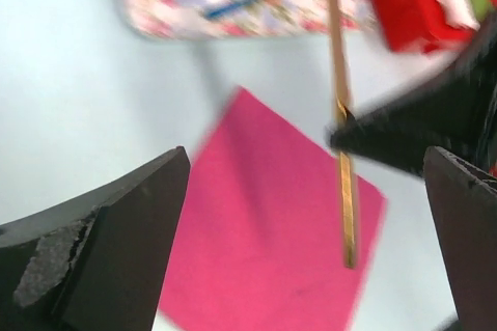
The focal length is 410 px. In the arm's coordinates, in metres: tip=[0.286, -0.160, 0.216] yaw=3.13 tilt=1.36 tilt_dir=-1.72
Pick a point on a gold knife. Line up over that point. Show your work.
Gold knife: at (341, 92)
Spot straight below the gripper: (163, 229)
Gap right in the picture ≈ 0.057 m
Gap up in the picture ≈ 0.064 m
Picture right, in the arm's axes = (cos(yaw), sin(yaw)) = (cos(3.13), sin(3.13)) = (-1.000, 0.012)
Picture up, in the arm's axes = (-sin(yaw), cos(yaw)) = (-0.012, -1.000)
Move = gap right · picture right + gap up · picture up = 0.057 · (-1.000, 0.012) + 0.064 · (-0.012, -1.000) = (-0.058, -0.063) m
Target = tip + move = (0.286, -0.160) + (-0.058, -0.063) = (0.228, -0.223) m
Length of the move = √((-0.058)² + (-0.063)²) = 0.086 m
Lined up before moving (within 0.02 m)? 0.086 ≥ 0.02, so no
